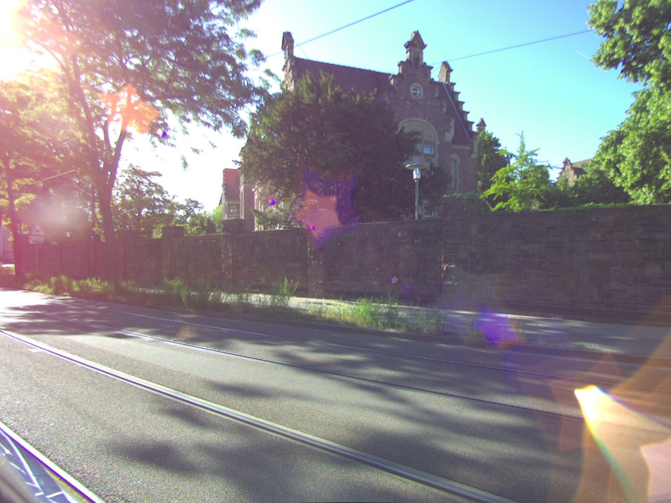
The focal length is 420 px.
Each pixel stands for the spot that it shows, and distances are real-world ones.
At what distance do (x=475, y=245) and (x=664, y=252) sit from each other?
3704mm

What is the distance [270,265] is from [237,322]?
4.95 m

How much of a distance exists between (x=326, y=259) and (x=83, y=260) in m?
19.8

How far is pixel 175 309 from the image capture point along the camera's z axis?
12.2m

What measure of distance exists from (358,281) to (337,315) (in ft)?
10.7

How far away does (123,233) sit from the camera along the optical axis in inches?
891

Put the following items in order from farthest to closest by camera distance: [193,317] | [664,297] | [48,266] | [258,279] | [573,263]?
[48,266] > [258,279] > [193,317] > [573,263] > [664,297]

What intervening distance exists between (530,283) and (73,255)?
28.0 metres

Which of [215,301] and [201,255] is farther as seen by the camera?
[201,255]

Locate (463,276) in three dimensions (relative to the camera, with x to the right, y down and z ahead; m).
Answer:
(3.13, 0.59, 10.14)

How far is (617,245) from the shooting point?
26.6 feet

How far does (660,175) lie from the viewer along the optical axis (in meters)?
13.6

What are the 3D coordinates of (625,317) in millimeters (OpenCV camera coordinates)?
(5681, 1259, 7950)

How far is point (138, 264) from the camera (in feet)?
70.9

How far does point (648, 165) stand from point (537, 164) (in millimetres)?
34446

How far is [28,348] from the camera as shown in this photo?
7.26 meters

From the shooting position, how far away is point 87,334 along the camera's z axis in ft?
29.0

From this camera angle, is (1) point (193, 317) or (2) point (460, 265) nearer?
(2) point (460, 265)

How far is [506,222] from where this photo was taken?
957 cm

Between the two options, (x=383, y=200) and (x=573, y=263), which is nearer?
(x=573, y=263)

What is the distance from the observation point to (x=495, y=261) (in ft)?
32.1

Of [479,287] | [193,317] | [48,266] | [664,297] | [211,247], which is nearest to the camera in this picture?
[664,297]

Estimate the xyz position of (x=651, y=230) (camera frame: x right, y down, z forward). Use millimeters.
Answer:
(6093, -400, 7803)
